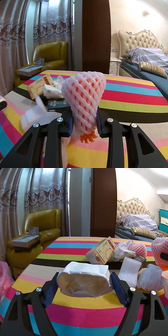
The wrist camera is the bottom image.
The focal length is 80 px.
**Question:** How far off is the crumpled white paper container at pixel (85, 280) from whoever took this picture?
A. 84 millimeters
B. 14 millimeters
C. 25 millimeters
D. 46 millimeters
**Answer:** A. 84 millimeters

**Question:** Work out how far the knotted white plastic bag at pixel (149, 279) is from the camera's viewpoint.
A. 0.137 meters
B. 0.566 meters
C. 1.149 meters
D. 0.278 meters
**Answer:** A. 0.137 meters

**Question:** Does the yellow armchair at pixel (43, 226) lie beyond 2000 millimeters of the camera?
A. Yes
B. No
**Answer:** B. No

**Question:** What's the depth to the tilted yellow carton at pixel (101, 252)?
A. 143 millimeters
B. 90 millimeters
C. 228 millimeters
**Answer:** C. 228 millimeters

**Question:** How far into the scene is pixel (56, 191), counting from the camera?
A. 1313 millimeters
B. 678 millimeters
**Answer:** A. 1313 millimeters

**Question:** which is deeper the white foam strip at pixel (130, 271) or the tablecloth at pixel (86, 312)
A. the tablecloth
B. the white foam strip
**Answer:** B. the white foam strip

